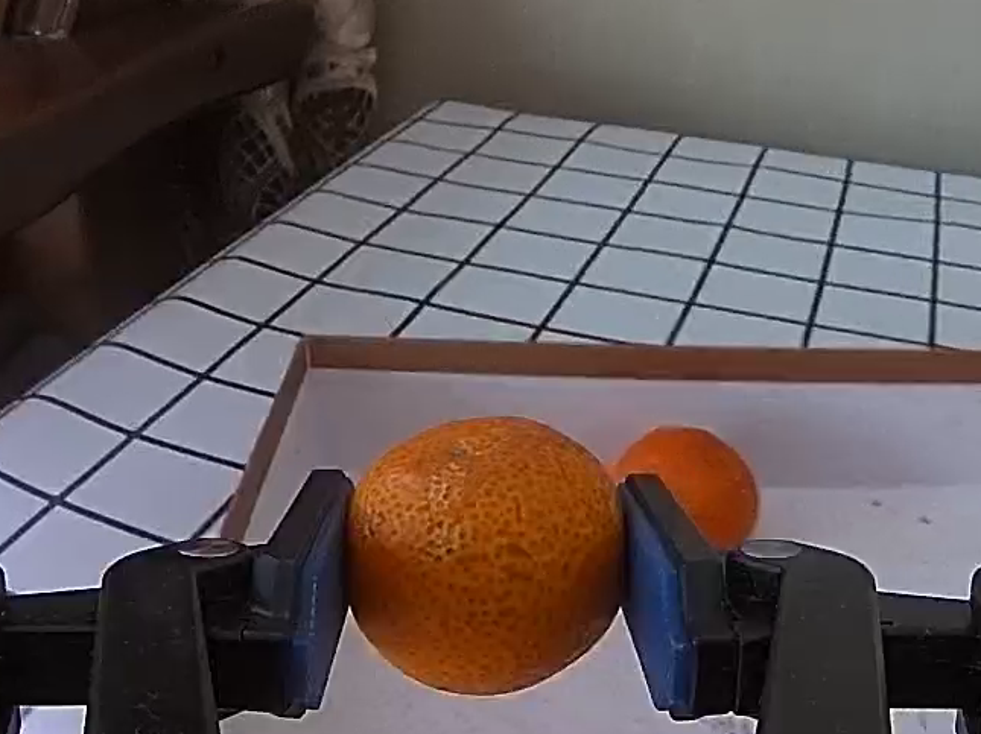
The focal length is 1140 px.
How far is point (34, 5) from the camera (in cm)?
54.6
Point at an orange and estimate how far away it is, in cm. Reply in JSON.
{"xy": [484, 531], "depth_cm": 12.8}
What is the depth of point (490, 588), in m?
0.12
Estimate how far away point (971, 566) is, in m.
0.29
